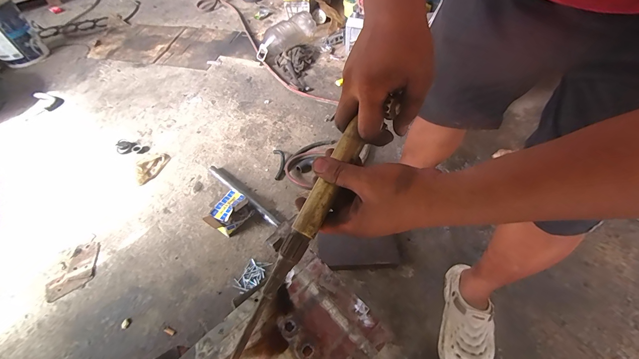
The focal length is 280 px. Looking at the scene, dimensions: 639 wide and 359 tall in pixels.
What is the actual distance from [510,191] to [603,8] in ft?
0.999

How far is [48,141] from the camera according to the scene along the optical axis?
4.193 ft

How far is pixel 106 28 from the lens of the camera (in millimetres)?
1871

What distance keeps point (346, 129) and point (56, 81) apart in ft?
6.388

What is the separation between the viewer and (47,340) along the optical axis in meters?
0.826

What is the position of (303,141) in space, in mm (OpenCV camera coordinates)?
(-71, -173, 1265)

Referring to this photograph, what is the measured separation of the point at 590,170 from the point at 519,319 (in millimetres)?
819

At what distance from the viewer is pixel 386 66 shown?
279 mm

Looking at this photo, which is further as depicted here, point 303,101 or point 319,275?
point 303,101

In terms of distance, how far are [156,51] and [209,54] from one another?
0.338 m

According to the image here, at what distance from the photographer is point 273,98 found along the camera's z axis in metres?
1.444

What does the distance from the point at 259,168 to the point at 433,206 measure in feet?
3.296

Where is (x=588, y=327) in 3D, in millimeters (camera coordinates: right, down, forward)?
(745, 411, 782)

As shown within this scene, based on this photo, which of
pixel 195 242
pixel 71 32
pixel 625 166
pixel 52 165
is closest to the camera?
pixel 625 166

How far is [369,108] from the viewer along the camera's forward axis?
0.951 ft

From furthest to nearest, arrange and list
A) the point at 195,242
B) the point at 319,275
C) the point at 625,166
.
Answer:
the point at 195,242
the point at 319,275
the point at 625,166

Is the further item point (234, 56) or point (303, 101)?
point (234, 56)

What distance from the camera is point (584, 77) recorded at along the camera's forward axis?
390mm

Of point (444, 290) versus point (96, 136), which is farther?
point (96, 136)

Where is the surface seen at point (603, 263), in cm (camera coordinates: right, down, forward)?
(87.5, 25.9, 86.9)

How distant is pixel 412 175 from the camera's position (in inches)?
10.22

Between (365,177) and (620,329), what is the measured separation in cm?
103.2

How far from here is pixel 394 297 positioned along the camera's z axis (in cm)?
86.8
